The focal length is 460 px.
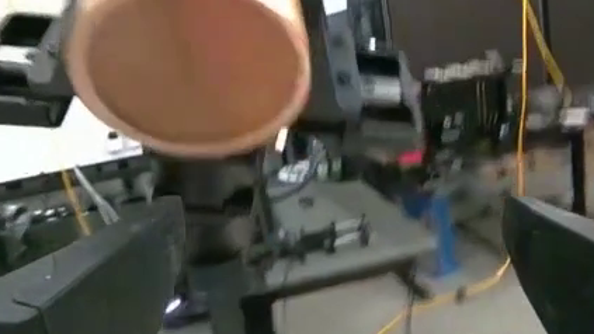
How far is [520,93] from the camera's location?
8.689 ft

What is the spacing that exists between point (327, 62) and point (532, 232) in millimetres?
99

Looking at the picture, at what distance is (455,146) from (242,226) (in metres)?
2.555

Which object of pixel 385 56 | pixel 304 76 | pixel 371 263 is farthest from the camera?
pixel 371 263

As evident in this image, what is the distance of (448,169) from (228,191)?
2.635 metres

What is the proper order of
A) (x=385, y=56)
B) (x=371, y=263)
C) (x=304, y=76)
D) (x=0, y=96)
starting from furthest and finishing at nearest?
(x=371, y=263) → (x=385, y=56) → (x=0, y=96) → (x=304, y=76)

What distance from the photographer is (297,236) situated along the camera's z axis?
1.046 m

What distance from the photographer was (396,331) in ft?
8.087

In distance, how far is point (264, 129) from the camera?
0.133 m

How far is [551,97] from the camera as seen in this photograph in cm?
315.7

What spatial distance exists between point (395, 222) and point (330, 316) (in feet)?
5.722

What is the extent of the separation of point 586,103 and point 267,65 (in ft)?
12.258

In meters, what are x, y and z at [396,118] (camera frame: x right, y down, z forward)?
(0.045, -0.022, 0.206)

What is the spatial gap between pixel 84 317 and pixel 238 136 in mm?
74

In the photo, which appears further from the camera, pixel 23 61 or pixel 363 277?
pixel 363 277

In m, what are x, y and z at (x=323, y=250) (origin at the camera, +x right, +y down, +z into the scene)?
(0.058, 0.179, 1.003)

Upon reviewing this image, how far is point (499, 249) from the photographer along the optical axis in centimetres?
334.5

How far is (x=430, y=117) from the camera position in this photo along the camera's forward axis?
254.2 cm

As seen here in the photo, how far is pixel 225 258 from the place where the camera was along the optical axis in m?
0.278

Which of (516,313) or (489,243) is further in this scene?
(489,243)

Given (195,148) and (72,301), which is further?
(195,148)

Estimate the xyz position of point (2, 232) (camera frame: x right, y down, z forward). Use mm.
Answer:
(-1907, 420, 3021)

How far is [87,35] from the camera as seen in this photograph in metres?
0.103
